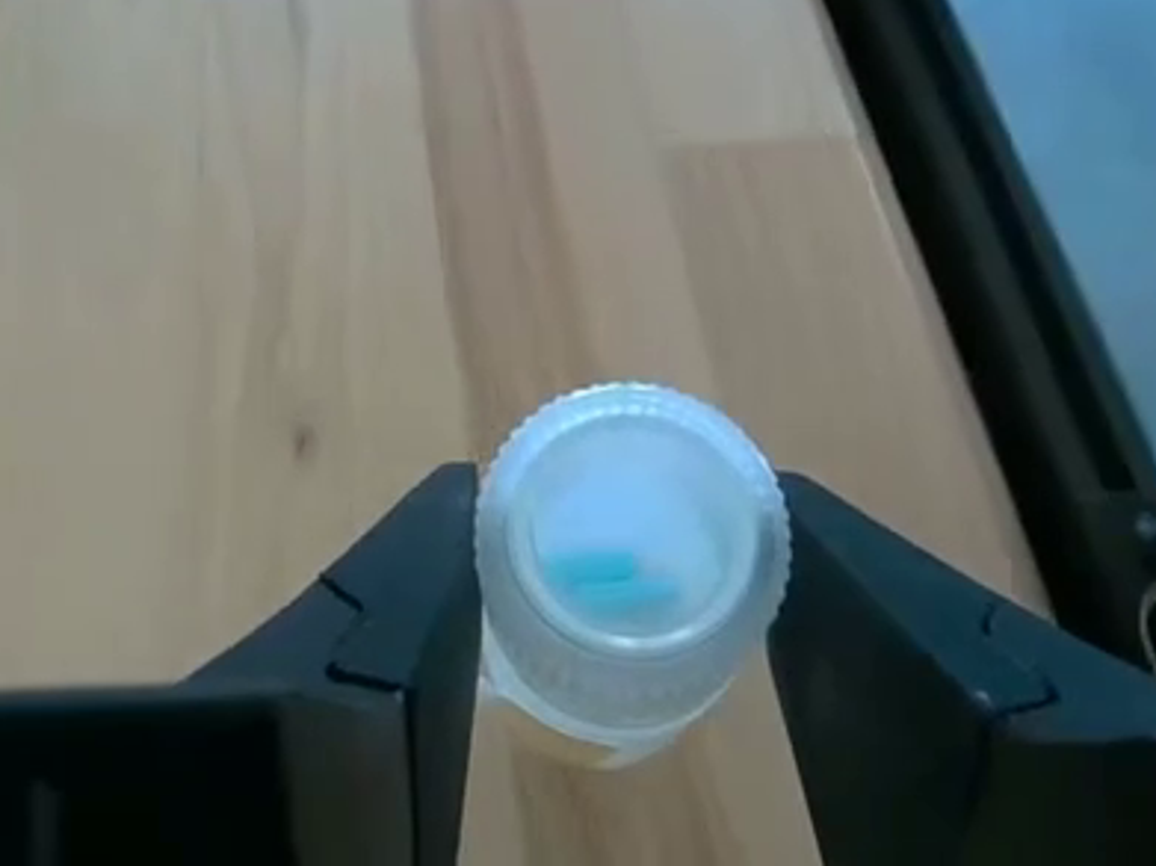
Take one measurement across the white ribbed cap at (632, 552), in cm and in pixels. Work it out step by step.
Actual size ≈ 3.5 cm
Endpoints: (608, 385), (659, 727)
Size in the image = √((659 − 608)² + (727 − 385)²) = 346 px
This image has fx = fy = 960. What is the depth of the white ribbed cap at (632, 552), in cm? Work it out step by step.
Depth = focal length × actual size / size in the image = 960 × 3.5 / 346 = 9.7 cm
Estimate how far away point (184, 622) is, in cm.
15.8
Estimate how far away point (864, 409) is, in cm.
18.1
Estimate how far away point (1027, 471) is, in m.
0.18
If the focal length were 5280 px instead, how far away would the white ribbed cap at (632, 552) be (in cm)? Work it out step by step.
Depth = focal length × actual size / size in the image = 5280 × 3.5 / 346 = 53.4 cm
